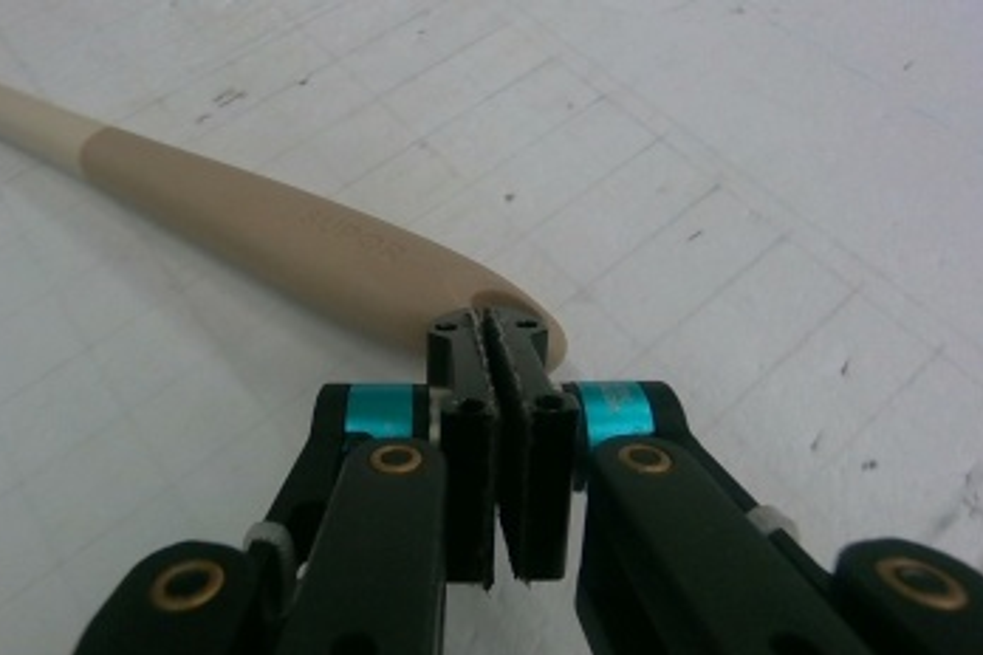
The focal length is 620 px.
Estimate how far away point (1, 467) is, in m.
0.125
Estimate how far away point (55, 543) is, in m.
0.118
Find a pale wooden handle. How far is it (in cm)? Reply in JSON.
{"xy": [354, 263], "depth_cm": 11.7}
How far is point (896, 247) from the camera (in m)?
0.142
